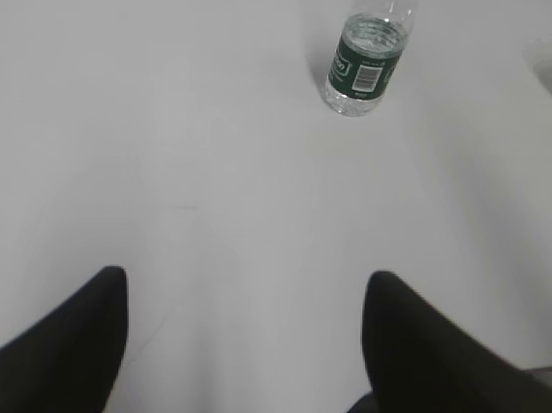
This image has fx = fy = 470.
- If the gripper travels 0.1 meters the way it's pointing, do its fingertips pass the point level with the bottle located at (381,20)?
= No.
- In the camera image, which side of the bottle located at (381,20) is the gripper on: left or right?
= left
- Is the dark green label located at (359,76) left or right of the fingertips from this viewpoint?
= right
